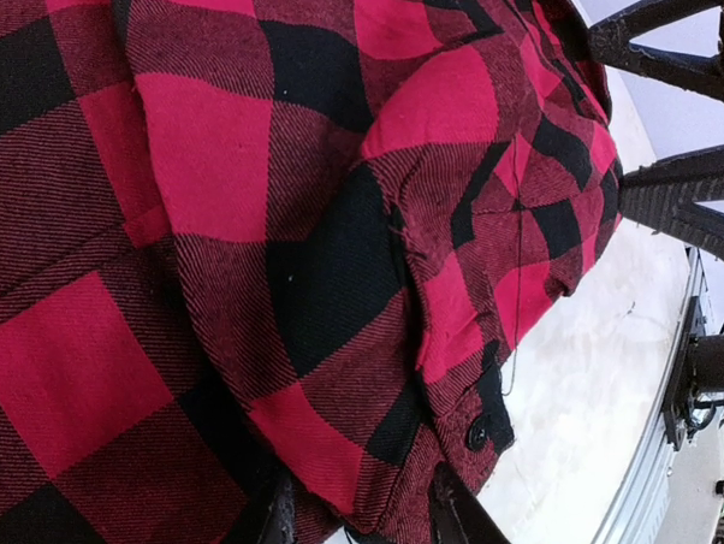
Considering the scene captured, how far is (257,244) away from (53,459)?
7.4 centimetres

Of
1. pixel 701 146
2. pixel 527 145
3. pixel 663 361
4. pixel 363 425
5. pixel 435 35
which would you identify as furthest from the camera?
pixel 701 146

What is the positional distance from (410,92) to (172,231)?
0.218 feet

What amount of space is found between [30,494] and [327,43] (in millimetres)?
152

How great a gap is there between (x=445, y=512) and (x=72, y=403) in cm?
8.5

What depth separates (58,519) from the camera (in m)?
0.071

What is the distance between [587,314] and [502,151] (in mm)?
168

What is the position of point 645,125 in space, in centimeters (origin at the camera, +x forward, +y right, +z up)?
(41.4, 34.3, 17.6)

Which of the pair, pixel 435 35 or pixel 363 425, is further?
pixel 435 35

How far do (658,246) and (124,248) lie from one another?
17.31 inches

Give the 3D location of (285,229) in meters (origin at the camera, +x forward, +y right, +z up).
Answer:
(0.107, -0.019, 0.011)

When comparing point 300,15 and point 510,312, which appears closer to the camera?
point 300,15

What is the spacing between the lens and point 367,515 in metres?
0.102

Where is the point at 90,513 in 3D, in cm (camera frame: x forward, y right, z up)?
(7.6, -6.5, -5.8)

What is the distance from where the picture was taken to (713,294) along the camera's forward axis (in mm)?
494

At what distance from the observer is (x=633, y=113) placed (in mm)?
393

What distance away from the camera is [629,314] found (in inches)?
10.92

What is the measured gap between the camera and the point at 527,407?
0.186 meters

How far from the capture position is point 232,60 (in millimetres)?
97

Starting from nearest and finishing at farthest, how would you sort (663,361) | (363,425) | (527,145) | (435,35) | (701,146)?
(363,425)
(435,35)
(527,145)
(663,361)
(701,146)

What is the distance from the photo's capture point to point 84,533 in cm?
7.4

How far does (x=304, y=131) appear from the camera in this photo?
0.106 m

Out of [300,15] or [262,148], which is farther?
[300,15]
